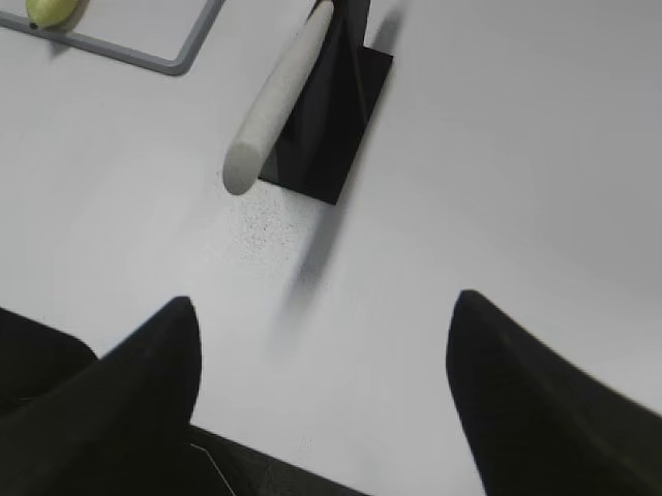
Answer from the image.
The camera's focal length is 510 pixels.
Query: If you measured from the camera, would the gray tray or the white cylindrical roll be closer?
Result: white cylindrical roll
